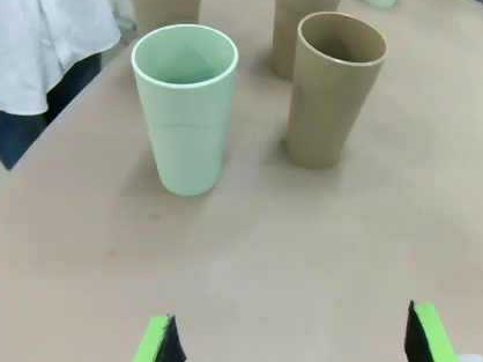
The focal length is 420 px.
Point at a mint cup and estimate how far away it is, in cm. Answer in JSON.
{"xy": [186, 106], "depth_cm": 32.6}
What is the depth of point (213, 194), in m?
0.45
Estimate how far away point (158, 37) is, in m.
0.35
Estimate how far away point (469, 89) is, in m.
0.61
